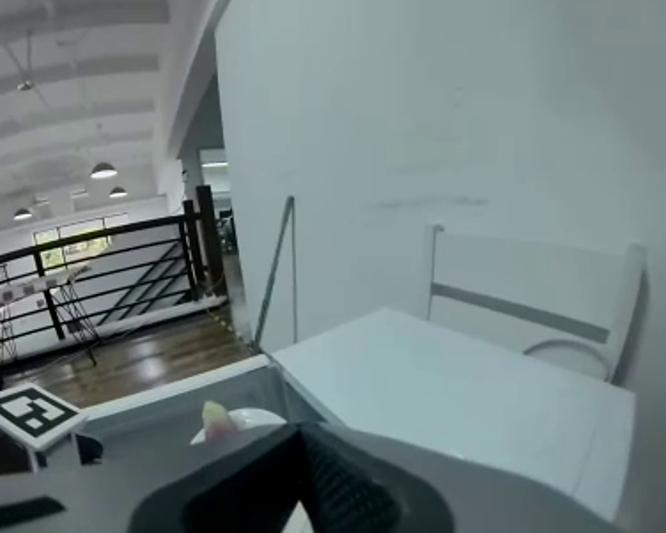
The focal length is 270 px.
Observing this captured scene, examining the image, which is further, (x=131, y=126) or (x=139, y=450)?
(x=131, y=126)

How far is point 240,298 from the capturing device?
107.78 inches

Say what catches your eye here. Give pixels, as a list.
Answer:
- plate (241, 422)

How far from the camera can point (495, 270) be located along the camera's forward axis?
403 mm

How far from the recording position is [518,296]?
0.38m

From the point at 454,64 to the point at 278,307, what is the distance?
1.06m

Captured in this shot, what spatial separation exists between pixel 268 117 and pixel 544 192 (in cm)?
94.2

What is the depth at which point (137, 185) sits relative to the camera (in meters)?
4.65

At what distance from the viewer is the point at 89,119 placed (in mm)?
3379

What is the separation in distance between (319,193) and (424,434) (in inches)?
27.14

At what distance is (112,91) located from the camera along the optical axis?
3.06 metres

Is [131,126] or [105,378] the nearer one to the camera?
[105,378]

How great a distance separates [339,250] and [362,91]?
416 millimetres

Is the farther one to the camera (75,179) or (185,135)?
(75,179)

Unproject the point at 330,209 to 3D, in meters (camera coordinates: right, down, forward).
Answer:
(-0.006, -0.162, 0.761)

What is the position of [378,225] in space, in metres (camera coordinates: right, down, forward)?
(0.107, -0.096, 0.630)

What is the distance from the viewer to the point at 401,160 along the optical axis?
0.54 meters

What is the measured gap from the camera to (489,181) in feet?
1.34
